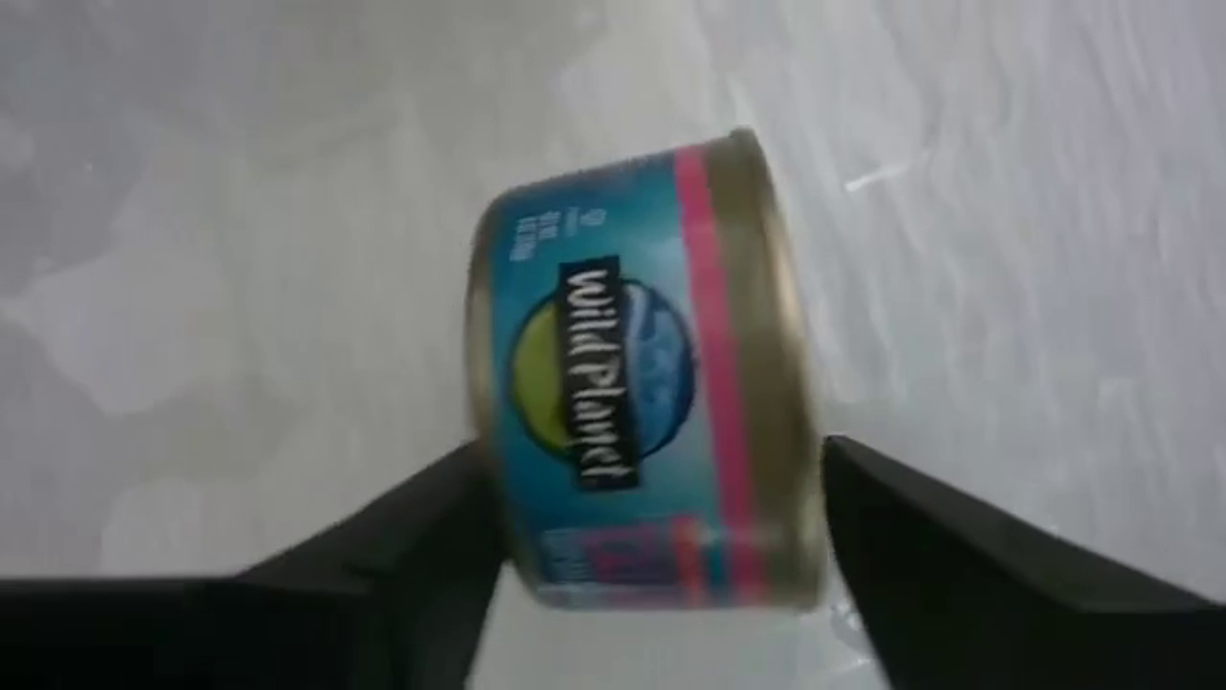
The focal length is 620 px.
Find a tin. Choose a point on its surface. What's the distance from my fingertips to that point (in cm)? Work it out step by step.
Where the fingertips would meet: at (675, 454), depth ~ 10.9 cm
Tin: at (636, 334), depth ~ 8.0 cm
Forward = object depth - fingertip depth = 8.0 - 10.9 = -2.9 cm
Right of the fingertips ~ -0.8 cm
Down from the fingertips ~ -2.0 cm
Total distance = sqrt(forward**2 + right**2 + down**2) = sqrt((-2.9)**2 + (-0.8)**2 + (-2.0)**2) = 3.6 cm
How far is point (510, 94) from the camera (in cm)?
17.0
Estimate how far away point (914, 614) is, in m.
0.078
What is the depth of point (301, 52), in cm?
17.4
